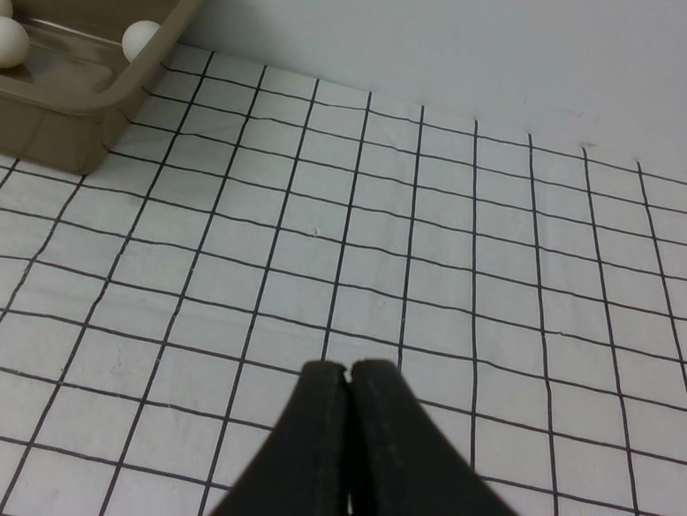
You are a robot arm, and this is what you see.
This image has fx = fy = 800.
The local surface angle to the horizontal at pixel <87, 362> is 0 degrees.
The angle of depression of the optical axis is 46 degrees.
